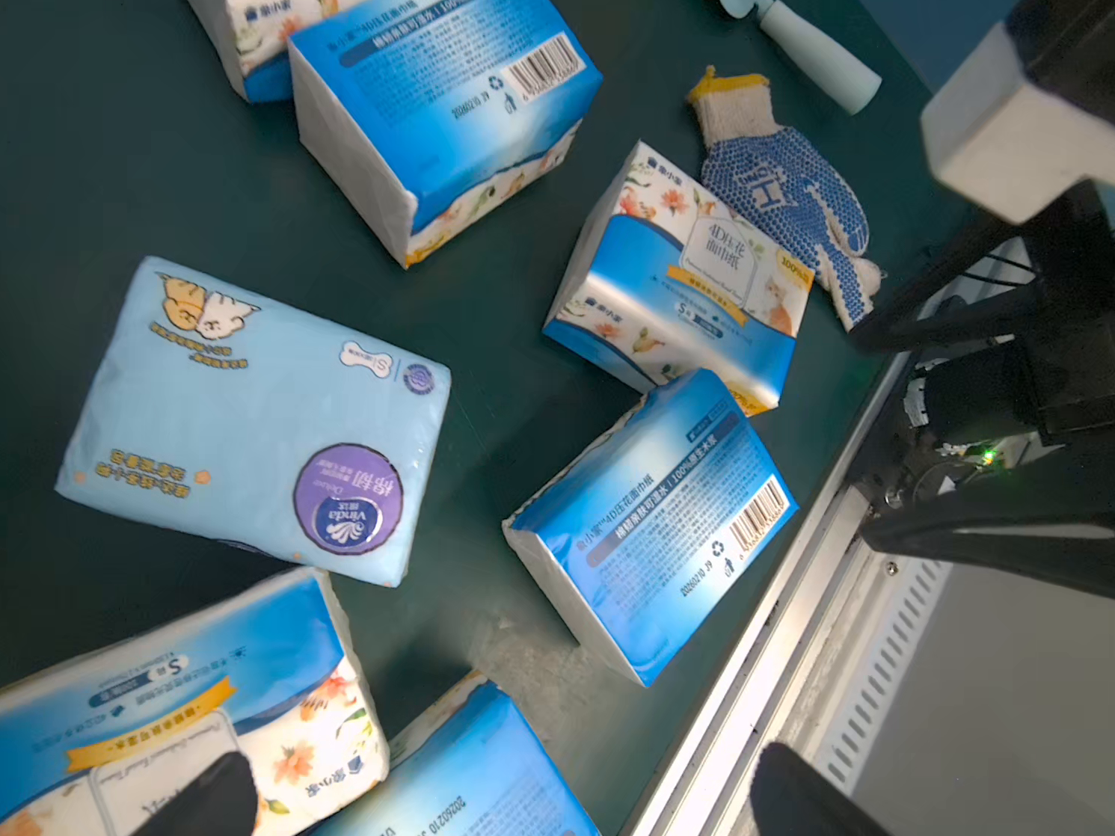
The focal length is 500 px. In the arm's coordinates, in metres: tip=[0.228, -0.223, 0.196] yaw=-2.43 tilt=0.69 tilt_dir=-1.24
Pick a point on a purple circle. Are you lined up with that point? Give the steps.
Purple circle: at (348, 499)
Going straight down, the gripper lands at: (403, 617)
Offset right in the image ≈ -0.031 m
Offset up in the image ≈ 0.053 m
Image right, in the arm's axes = (cos(yaw), sin(yaw)) = (cos(-2.43), sin(-2.43)) = (-0.757, -0.653)
Image up, in the arm's axes = (-sin(yaw), cos(yaw)) = (0.653, -0.757)
Move = offset right · image right + offset up · image up = -0.031 · (-0.757, -0.653) + 0.053 · (0.653, -0.757) = (0.058, -0.020) m
New position = tip + move = (0.228, -0.223) + (0.058, -0.020) = (0.286, -0.243) m
Distance to move = √(0.058² + (-0.020)²) = 0.061 m
Lined up (within 0.02 m)? 0.061 ≥ 0.02, so no
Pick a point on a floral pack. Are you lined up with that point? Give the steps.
Floral pack: at (63, 758)
Going straight down, the gripper lands at: (403, 617)
Offset right in the image ≈ -0.118 m
Offset up in the image ≈ -0.031 m
Image right, in the arm's axes = (cos(yaw), sin(yaw)) = (cos(-2.43), sin(-2.43)) = (-0.757, -0.653)
Image up, in the arm's axes = (-sin(yaw), cos(yaw)) = (0.653, -0.757)
Move = offset right · image right + offset up · image up = -0.118 · (-0.757, -0.653) + (-0.031) · (0.653, -0.757) = (0.069, 0.101) m
New position = tip + move = (0.228, -0.223) + (0.069, 0.101) = (0.297, -0.122) m
Distance to move = √(0.069² + 0.101²) = 0.122 m
Lined up (within 0.02 m)? 0.122 ≥ 0.02, so no
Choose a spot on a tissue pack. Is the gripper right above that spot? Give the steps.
Tissue pack: at (447, 82)
Going straight down, the gripper lands at: (403, 617)
Offset right in the image ≈ 0.006 m
Offset up in the image ≈ 0.240 m
Image right, in the arm's axes = (cos(yaw), sin(yaw)) = (cos(-2.43), sin(-2.43)) = (-0.757, -0.653)
Image up, in the arm's axes = (-sin(yaw), cos(yaw)) = (0.653, -0.757)
Move = offset right · image right + offset up · image up = 0.006 · (-0.757, -0.653) + 0.240 · (0.653, -0.757) = (0.152, -0.186) m
New position = tip + move = (0.228, -0.223) + (0.152, -0.186) = (0.380, -0.409) m
Distance to move = √(0.152² + (-0.186)²) = 0.240 m
Lined up (within 0.02 m)? 0.240 ≥ 0.02, so no
